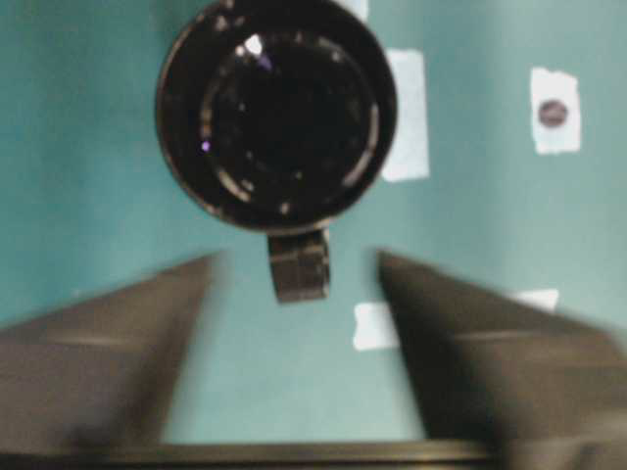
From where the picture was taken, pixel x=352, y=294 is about 25.0 cm away.
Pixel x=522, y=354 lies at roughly 8.7 cm from the camera.
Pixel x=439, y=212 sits 24.5 cm from the camera.
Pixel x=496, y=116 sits 24.0 cm from the camera.
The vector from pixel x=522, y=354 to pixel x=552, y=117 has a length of 17.5 cm.
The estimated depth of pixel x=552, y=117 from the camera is 23.8 cm.
